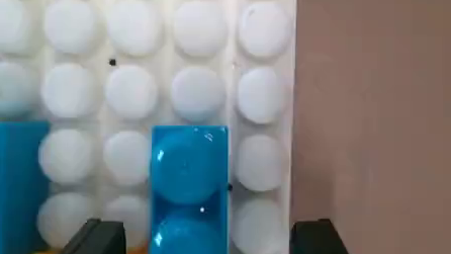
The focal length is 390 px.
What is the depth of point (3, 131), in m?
0.169
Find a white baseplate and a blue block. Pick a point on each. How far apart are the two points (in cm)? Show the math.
White baseplate: pixel (263, 10), depth ≈ 18.4 cm
Blue block: pixel (187, 234), depth ≈ 14.0 cm
Difference in the image plane ≈ 9.6 cm
Depth difference = 18.4 - 14.0 = 4.4 cm
Distance = √(difference in the image plane² + depth difference²) = √(9.6² + 4.4²) = 10.6 cm
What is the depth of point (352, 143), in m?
0.219
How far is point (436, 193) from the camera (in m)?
0.218
